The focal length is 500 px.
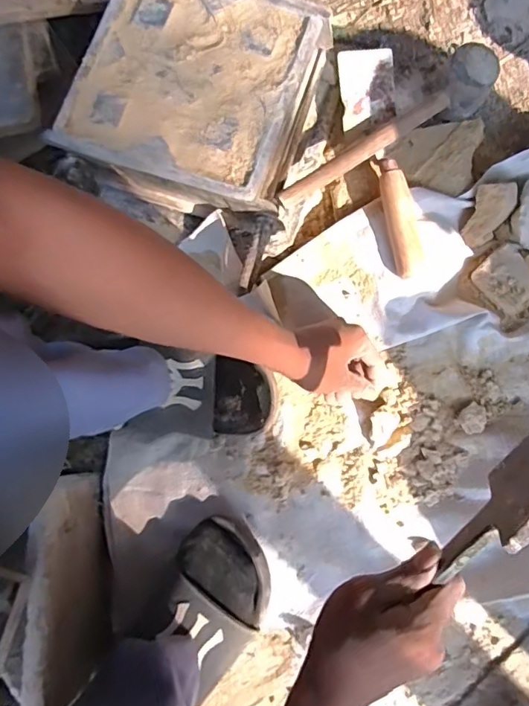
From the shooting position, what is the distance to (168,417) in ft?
1.810

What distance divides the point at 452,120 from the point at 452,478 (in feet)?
1.390

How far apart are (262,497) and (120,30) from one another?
52.6 centimetres

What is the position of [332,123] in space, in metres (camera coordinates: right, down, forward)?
(0.087, -0.294, 0.596)

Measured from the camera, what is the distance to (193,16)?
0.512 meters

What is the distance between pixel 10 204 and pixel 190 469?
0.382 metres

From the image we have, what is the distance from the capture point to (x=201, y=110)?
0.500 m

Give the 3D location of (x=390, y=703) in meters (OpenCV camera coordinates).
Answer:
(0.131, 0.347, 0.526)

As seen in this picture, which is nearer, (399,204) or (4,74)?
(399,204)

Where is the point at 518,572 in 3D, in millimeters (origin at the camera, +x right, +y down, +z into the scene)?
(262, 222, 501)

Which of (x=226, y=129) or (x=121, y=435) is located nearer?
(x=226, y=129)

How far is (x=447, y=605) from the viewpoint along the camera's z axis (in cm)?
34.3

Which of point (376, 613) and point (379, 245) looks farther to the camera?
point (379, 245)

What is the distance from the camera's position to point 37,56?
0.626 meters

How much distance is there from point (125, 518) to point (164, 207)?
0.360 meters

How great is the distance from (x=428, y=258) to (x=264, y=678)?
486mm

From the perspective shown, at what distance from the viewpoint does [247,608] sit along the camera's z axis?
53.4 centimetres

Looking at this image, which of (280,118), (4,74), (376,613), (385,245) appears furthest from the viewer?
(4,74)

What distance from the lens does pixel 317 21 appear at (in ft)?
1.581

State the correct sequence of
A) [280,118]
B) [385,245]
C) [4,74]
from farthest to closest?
1. [4,74]
2. [385,245]
3. [280,118]

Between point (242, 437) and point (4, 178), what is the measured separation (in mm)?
387

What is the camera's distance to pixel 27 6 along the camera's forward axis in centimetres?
60.1

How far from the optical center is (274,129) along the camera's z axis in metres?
0.480
